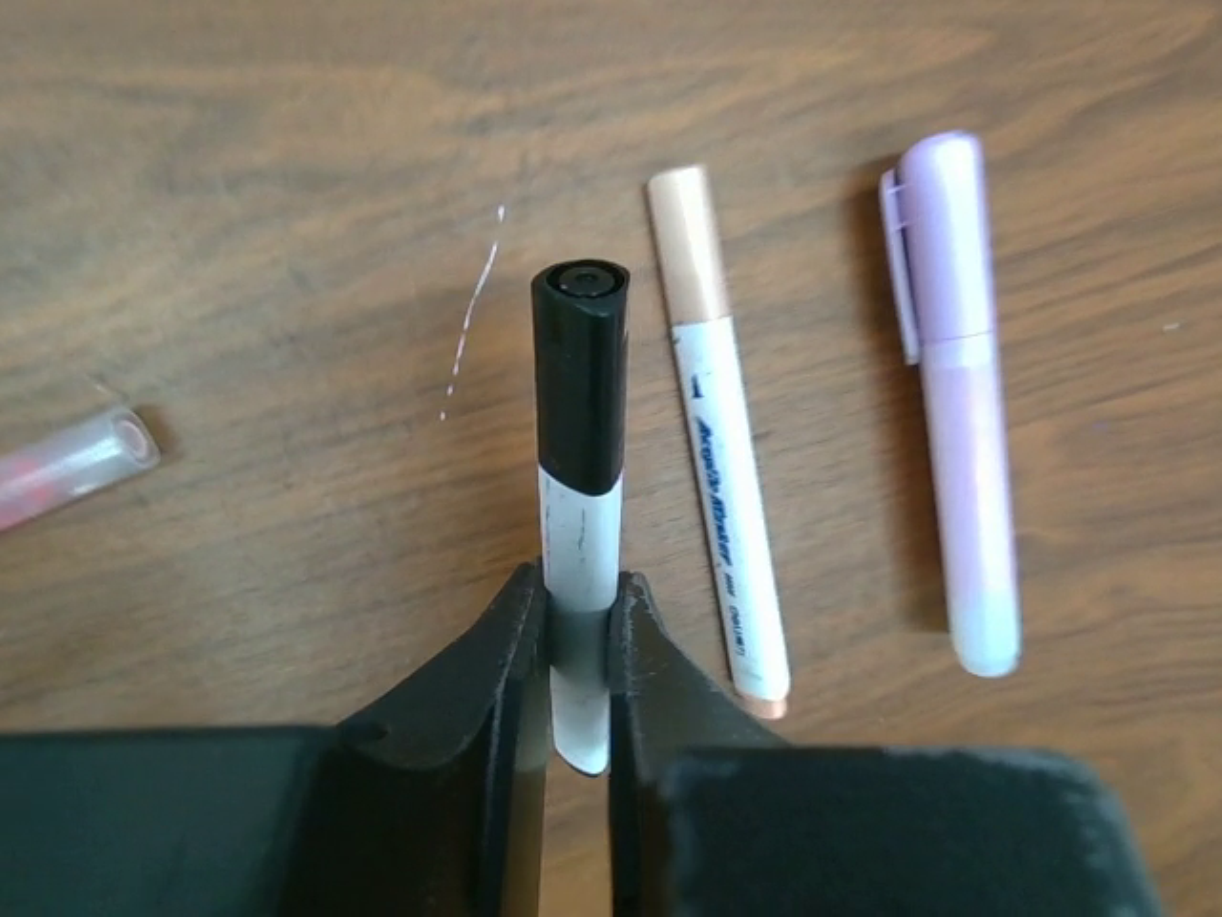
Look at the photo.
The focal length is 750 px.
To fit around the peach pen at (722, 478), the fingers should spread 0.013 meters.
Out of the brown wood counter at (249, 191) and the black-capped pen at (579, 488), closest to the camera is the black-capped pen.
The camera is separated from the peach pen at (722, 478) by 0.160 meters.
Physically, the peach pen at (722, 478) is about 0.121 meters in length.
